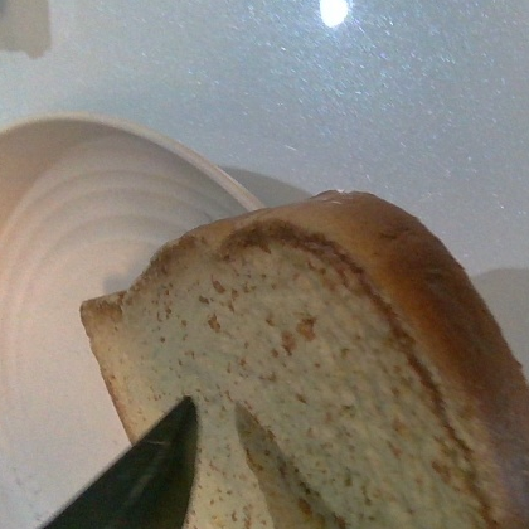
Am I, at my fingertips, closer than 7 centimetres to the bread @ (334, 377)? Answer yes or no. Yes
